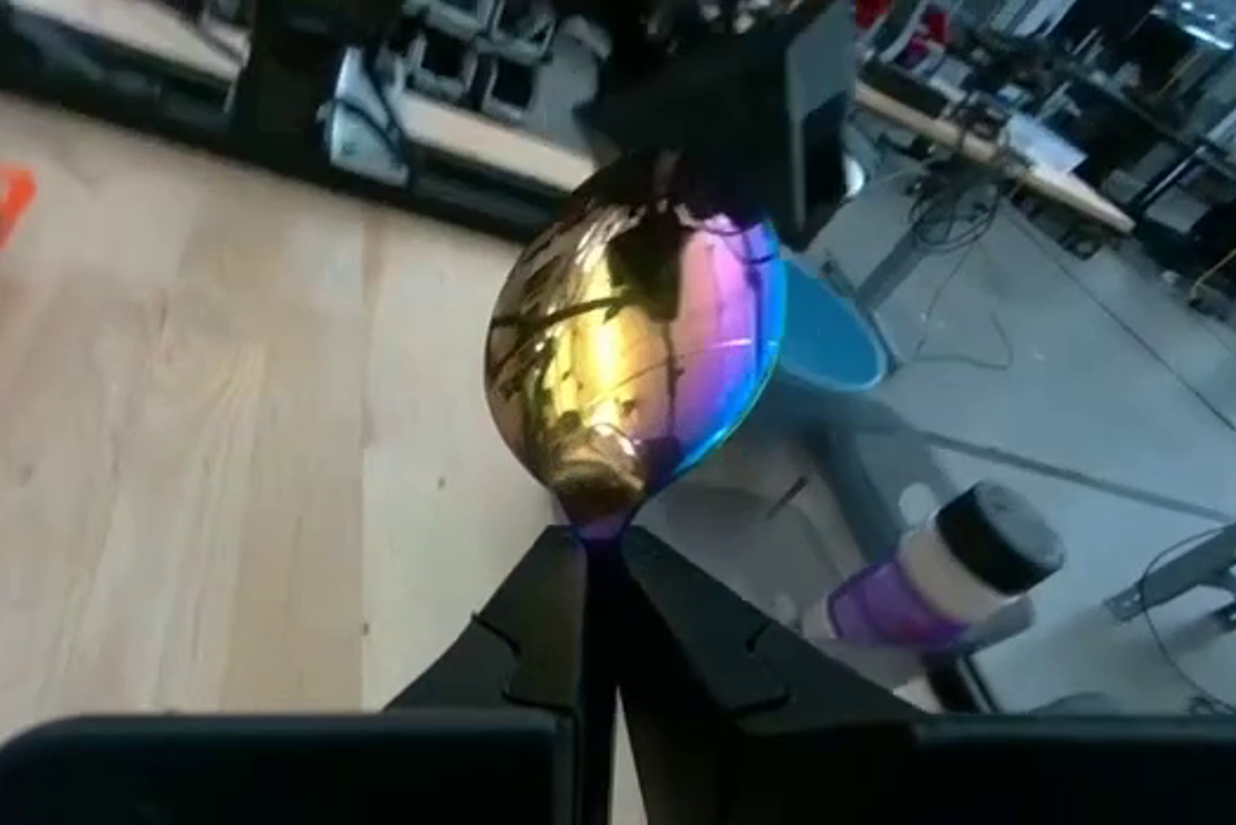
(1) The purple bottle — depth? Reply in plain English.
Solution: About 306 millimeters from the camera.
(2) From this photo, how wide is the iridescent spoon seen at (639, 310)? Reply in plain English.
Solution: Around 45 millimeters across.
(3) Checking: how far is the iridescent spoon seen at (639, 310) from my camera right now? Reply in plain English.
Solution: 104 millimeters from the camera.
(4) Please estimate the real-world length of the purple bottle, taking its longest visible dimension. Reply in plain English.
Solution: Somewhere around 94 millimeters.
